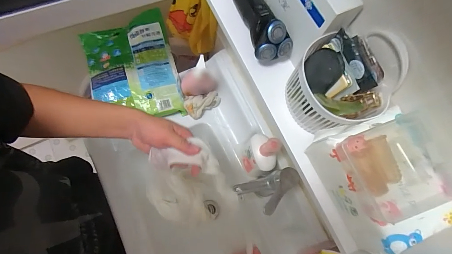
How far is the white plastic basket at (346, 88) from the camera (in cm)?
34.2
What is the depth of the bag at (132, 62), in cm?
75.0
